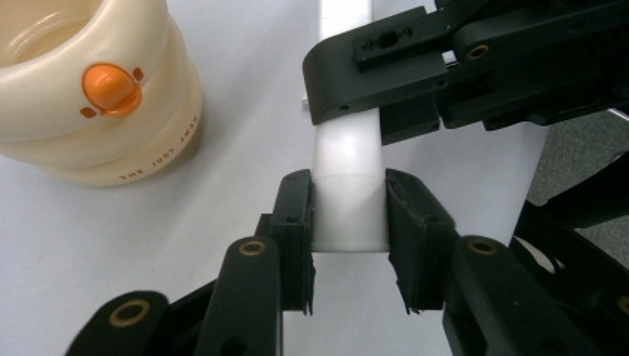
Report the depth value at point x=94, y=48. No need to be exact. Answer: Approximately 109mm.
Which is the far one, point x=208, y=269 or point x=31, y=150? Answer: Point x=208, y=269.
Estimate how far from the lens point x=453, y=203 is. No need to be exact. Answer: Approximately 211mm.
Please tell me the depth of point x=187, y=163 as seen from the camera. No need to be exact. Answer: Approximately 200mm.
